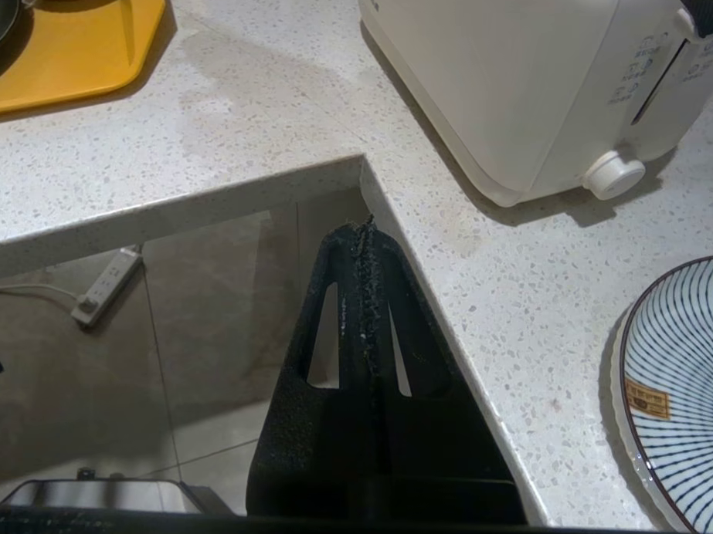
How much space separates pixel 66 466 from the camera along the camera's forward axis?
991 mm

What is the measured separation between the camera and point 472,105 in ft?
0.959

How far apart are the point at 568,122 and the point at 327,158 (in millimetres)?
155

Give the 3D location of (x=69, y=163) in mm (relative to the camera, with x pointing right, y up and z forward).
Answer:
(-196, 71, 324)

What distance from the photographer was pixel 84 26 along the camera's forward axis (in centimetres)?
38.6

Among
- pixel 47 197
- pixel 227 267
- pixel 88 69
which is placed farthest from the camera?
pixel 227 267

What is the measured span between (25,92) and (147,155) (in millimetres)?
117

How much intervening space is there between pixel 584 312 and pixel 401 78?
0.653ft

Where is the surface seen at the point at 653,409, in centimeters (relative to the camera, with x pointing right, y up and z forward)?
(15.1, -7.3, 26.8)

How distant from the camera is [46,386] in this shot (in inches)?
42.15

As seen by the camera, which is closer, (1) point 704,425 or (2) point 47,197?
(1) point 704,425

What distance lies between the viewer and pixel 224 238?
52.27 inches

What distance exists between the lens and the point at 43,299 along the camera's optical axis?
1.181 meters

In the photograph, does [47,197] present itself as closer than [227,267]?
Yes

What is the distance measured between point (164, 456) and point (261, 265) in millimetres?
511

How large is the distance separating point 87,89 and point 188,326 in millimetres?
906

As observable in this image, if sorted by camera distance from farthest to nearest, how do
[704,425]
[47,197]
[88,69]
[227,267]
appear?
[227,267] → [88,69] → [47,197] → [704,425]

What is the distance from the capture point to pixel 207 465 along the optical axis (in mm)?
1021

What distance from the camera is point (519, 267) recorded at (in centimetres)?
31.5

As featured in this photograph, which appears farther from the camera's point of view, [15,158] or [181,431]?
[181,431]

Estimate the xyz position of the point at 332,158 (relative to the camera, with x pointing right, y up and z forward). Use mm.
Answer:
(-18, 75, 347)

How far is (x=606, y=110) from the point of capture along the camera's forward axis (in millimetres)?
255

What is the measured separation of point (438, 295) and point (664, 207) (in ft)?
0.570
